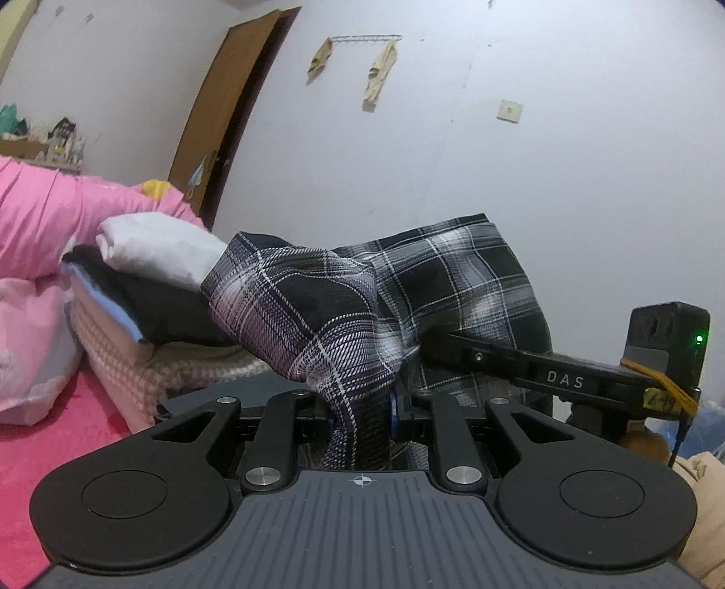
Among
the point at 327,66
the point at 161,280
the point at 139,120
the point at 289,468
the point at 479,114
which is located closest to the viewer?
the point at 289,468

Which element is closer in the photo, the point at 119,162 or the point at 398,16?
the point at 398,16

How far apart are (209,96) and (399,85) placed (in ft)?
4.077

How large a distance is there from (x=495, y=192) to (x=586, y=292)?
0.452 m

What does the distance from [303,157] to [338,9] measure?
2.965ft

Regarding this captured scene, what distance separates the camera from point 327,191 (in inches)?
53.33

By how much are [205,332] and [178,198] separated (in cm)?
46.3

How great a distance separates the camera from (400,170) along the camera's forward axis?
1.207 meters

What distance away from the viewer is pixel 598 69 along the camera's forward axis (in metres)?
0.790

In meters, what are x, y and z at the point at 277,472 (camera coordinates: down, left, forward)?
(0.034, 0.017, 0.061)

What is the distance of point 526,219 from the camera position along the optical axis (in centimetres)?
100.6

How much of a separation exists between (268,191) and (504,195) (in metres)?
1.039

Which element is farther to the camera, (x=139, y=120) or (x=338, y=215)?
(x=139, y=120)

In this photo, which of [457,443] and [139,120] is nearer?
[457,443]

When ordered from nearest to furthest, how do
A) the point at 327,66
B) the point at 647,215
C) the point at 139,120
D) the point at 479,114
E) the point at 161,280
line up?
the point at 161,280
the point at 647,215
the point at 479,114
the point at 327,66
the point at 139,120

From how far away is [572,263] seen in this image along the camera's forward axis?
3.078ft

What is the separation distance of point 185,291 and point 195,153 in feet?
5.831

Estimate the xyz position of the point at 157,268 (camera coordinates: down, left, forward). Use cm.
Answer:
(-3.3, 20.7, 29.4)

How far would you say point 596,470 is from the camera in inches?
2.02

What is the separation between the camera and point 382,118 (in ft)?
4.005

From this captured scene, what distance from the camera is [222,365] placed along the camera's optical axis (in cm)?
33.0

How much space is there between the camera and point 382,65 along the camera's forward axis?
119.2 cm

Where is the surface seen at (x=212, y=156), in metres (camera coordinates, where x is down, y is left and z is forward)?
(-0.774, 0.804, 1.562)
